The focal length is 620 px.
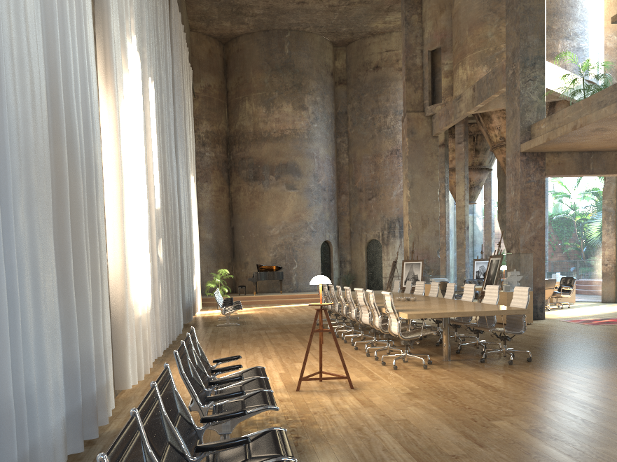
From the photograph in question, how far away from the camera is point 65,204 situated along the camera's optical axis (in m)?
4.36

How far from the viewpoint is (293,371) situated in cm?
805

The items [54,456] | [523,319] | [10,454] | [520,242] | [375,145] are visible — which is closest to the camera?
[10,454]

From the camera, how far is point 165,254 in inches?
429

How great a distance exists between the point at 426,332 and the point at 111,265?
409cm

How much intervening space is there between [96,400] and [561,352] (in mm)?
6997

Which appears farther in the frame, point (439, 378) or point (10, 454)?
point (439, 378)

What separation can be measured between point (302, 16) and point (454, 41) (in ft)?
28.2

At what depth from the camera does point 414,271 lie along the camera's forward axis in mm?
19519

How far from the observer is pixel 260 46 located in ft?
91.1

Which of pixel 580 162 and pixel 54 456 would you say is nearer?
pixel 54 456

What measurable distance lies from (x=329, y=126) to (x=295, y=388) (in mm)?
22897

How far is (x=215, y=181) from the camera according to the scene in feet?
91.1

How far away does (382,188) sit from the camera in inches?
1112

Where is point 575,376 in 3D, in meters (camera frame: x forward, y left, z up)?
(7.13, -3.14, -1.70)

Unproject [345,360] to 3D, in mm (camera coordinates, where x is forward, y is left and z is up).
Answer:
(8917, -549, -1896)

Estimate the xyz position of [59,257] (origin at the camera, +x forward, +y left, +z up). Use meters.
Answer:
(4.30, 1.74, -0.18)

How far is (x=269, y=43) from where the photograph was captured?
27.7 meters

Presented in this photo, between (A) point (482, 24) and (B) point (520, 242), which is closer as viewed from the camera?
(B) point (520, 242)

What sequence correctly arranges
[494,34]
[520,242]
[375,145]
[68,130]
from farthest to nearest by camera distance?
[375,145] → [494,34] → [520,242] → [68,130]

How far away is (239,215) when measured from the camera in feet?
92.2

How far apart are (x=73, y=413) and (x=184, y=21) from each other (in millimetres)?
21514

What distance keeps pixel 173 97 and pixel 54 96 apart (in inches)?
455
